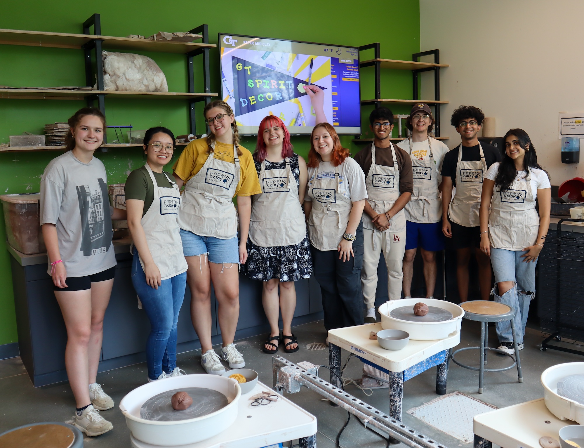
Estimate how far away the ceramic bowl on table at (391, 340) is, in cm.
205.1
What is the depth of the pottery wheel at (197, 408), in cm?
146.5
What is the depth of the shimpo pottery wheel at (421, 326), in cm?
219.3
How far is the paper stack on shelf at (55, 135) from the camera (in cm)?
312.7
